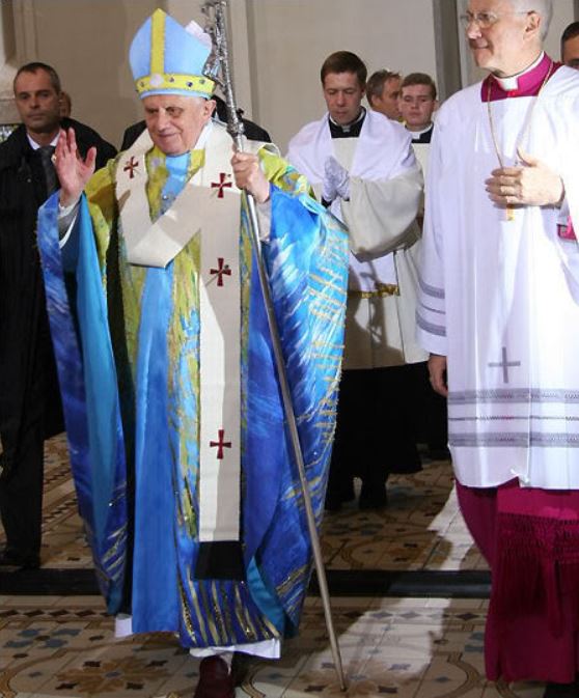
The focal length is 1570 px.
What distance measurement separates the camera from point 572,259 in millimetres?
4273

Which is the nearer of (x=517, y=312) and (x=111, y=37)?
(x=517, y=312)

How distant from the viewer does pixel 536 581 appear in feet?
14.3

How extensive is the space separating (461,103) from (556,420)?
935 millimetres

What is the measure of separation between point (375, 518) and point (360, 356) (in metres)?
0.72

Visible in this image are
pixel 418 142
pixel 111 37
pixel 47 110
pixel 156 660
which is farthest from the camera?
pixel 111 37

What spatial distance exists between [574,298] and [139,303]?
1.33 meters

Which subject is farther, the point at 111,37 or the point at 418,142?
the point at 111,37

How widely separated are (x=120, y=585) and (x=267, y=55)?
6850 mm

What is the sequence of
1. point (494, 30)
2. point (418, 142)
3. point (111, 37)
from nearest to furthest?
point (494, 30) → point (418, 142) → point (111, 37)

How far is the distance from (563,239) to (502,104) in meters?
0.42

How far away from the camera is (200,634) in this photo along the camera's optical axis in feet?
15.5

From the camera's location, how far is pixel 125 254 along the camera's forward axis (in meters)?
4.83

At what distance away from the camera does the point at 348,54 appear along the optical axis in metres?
6.89

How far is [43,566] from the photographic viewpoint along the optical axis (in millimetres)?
6355

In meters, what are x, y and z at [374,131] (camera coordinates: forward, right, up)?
(6.88, 0.37, 0.95)

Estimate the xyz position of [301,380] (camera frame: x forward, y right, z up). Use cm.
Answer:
(473, 4, -9)

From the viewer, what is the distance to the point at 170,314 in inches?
187

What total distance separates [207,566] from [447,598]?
3.85 ft

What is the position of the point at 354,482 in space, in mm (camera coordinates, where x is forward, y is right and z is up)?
(7723, 318, -657)

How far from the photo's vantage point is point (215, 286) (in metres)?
4.78

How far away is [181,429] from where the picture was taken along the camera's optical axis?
15.6ft
